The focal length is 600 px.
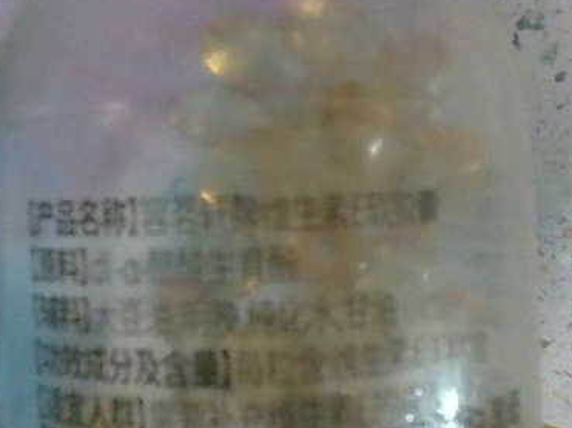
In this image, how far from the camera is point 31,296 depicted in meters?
0.05

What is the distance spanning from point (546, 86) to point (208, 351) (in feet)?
0.22

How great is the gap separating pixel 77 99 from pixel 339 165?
23 millimetres

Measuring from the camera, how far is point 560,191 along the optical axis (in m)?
0.10

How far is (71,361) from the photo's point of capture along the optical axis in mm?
49

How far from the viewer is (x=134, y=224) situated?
0.05 meters

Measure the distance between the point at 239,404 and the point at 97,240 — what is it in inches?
0.69

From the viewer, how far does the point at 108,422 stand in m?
0.05

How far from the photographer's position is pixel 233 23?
2.07 inches

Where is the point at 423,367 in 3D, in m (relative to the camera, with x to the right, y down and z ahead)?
(0.011, 0.013, 0.051)

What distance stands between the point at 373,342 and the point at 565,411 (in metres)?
0.11

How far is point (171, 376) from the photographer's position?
0.05 meters

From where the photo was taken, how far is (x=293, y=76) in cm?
5.2

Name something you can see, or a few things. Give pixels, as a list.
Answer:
- clear vial (258, 151)

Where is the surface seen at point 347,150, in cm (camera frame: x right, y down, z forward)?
(0.5, -0.5, 5.1)
